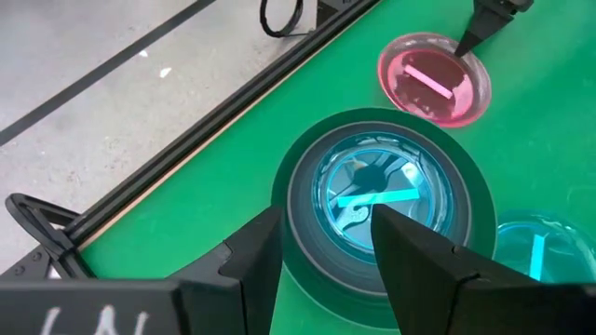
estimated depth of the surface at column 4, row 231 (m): 1.19
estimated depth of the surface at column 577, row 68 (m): 0.44
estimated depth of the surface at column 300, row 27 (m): 1.59
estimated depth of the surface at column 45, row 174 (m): 1.28
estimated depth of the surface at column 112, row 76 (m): 1.48
